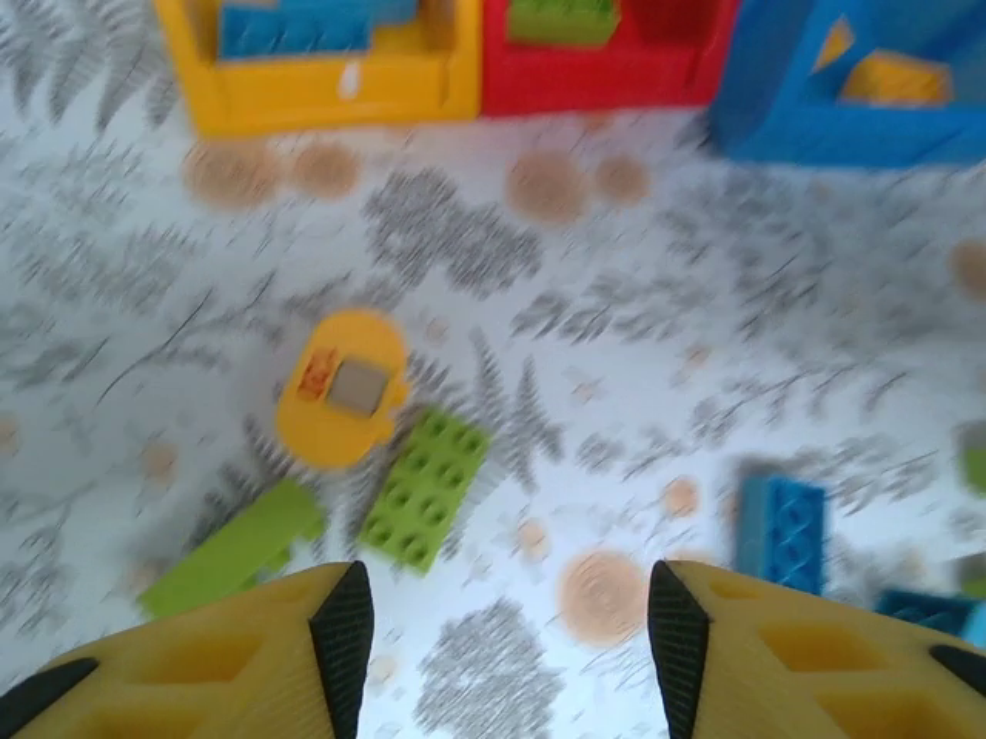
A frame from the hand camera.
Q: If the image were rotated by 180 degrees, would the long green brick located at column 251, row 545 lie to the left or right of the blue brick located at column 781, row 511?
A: Right.
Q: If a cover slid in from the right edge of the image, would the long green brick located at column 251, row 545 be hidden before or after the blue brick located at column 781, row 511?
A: After.
